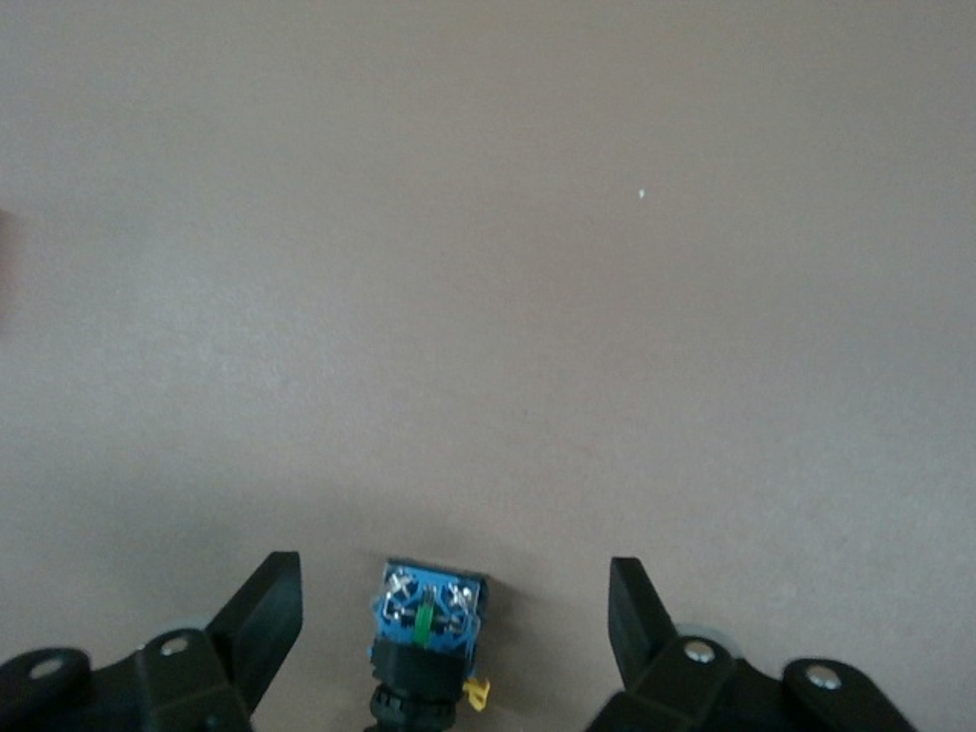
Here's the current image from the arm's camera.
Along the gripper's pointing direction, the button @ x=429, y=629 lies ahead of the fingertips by 0.022 m.
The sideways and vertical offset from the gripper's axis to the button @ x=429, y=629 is 0.010 m left and 0.021 m down.
